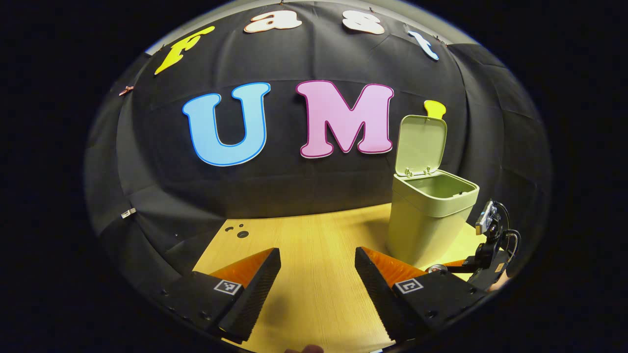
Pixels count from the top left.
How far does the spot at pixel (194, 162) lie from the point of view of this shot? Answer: About 0.458 m from the camera.
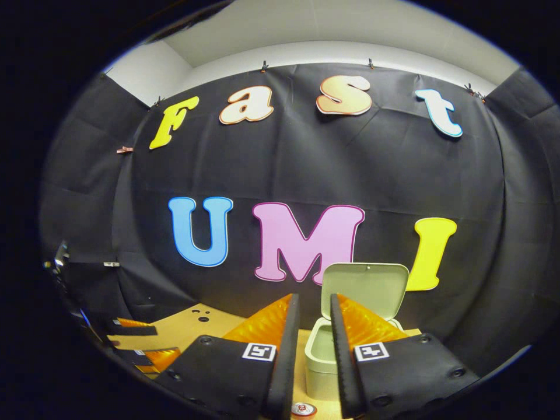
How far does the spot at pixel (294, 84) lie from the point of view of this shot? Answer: About 0.572 m from the camera.
